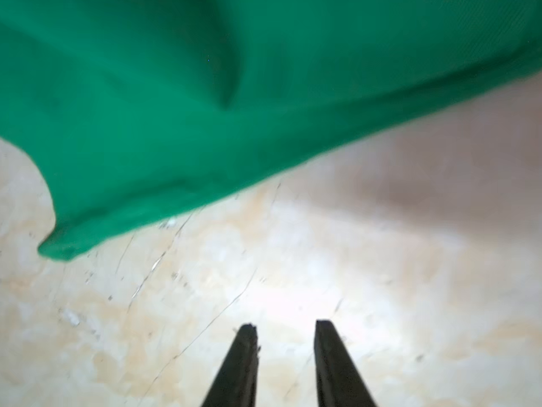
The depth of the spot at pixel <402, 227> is 159 mm.
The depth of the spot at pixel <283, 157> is 171 mm.
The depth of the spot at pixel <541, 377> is 149 mm.
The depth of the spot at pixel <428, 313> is 161 mm.
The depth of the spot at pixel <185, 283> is 204 mm.
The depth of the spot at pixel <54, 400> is 255 mm.
